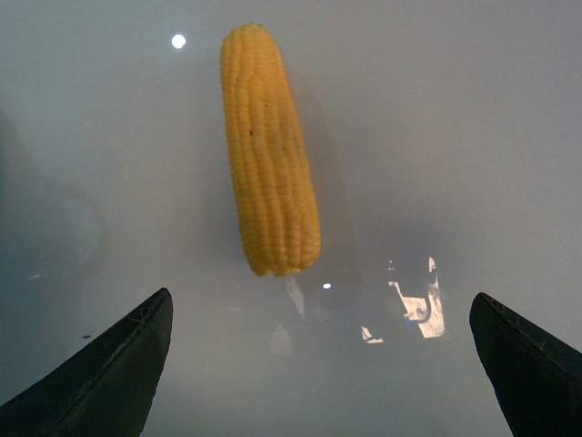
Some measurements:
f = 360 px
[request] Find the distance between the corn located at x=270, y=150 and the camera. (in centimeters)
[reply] 20.5 cm
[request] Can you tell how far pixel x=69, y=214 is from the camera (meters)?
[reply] 0.287 m
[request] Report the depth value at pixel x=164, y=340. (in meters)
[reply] 0.096 m
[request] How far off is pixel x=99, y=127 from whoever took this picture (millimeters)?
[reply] 284 mm
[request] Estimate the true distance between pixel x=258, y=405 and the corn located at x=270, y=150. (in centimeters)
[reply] 17.8 cm
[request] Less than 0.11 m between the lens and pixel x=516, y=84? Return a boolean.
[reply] false
